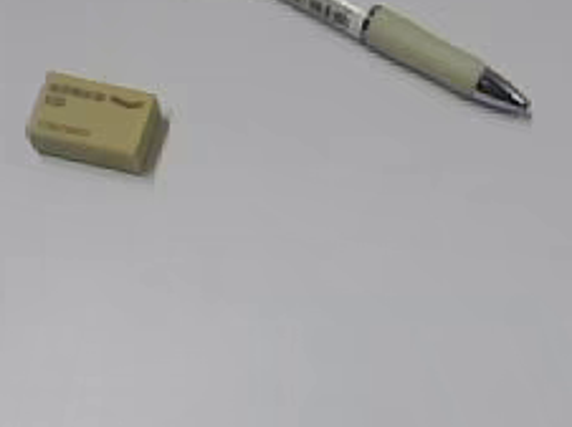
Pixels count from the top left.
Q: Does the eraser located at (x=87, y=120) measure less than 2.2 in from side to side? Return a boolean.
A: true
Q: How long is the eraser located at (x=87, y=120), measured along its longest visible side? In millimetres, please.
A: 35 mm
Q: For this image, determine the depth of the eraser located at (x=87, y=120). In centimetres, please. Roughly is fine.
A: 35 cm
